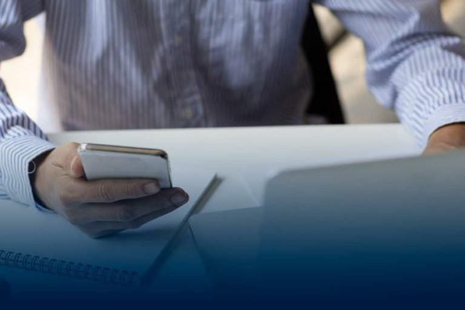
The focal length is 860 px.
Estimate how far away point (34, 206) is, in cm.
78.5
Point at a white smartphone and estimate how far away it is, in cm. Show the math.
Pixel: (125, 163)
Endpoints: (80, 157), (169, 169)
Apparent size = √((169 − 80)² + (169 − 157)²) = 90 px
Actual size ≈ 7.1 cm
Distance from the camera = focal length × actual size / apparent size = 860 × 7.1 / 90 = 67.8 cm
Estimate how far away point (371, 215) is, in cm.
56.5
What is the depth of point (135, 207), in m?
0.713
